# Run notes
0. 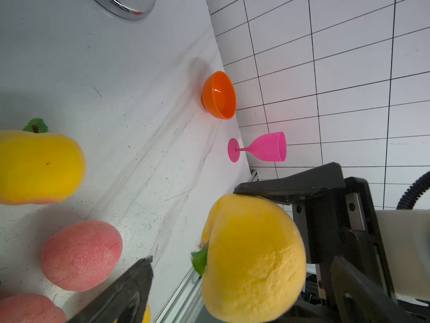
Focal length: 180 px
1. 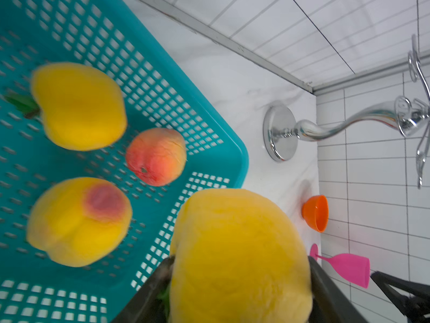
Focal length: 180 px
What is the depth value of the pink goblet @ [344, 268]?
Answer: About 51.1 cm.
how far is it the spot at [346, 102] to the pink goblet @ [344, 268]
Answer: ~52.6 cm
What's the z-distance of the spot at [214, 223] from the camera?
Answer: It's roughly 7.8 cm from the lens.
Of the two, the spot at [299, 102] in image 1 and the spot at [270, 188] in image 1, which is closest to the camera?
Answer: Pretty sure it's the spot at [270, 188] in image 1.
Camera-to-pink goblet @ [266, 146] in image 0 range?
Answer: About 49.0 cm.
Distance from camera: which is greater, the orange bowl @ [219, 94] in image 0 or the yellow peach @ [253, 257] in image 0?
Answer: Looks like the orange bowl.
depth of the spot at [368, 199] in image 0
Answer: Somewhere near 12.5 cm.
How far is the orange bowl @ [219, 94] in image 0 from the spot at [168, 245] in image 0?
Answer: I'd say 36.6 cm.
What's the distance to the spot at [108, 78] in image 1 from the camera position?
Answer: About 19.8 cm from the camera.
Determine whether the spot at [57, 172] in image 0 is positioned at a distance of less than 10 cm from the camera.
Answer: no
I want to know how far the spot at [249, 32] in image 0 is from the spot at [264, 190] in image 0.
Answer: My estimate is 53.7 cm.
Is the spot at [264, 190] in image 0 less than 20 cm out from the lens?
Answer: yes
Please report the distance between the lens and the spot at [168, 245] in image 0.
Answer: Its depth is about 38.5 cm.
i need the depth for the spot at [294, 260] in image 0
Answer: The spot at [294, 260] in image 0 sits about 9.4 cm away.
